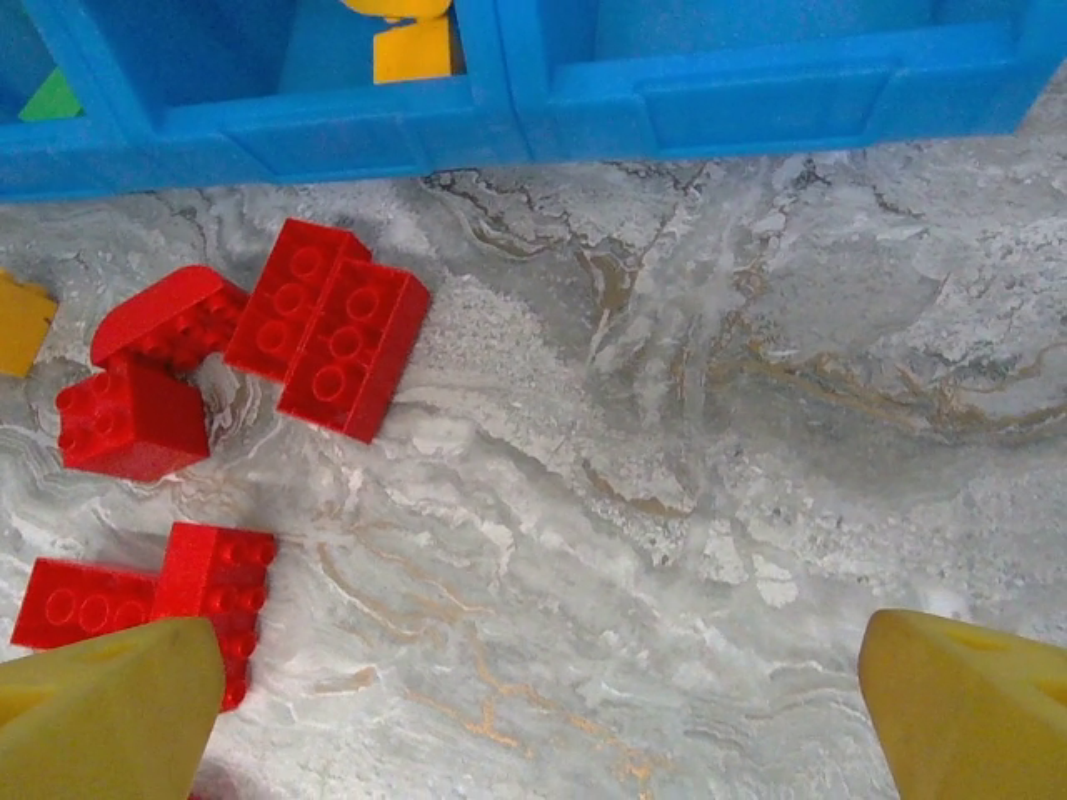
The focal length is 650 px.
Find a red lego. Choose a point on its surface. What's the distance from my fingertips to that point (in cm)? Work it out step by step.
Where the fingertips would meet: at (543, 647), depth: about 9.3 cm
Red lego: at (305, 254), depth: about 25.6 cm
Forward = object depth - fingertip depth = 25.6 - 9.3 = 16.3 cm
Right of the fingertips: about -9.2 cm
Down from the fingertips: about -9.3 cm
Total distance = sqrt(forward^2 + right^2 + down^2) = sqrt(16.3^2 + (-9.2)^2 + (-9.3)^2) = 20.9 cm
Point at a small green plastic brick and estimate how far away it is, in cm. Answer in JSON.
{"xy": [54, 100], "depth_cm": 29.6}
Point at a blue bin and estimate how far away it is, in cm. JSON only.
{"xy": [617, 79], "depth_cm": 20.1}
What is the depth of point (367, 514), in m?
0.242
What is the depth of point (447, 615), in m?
0.224
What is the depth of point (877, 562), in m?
0.197
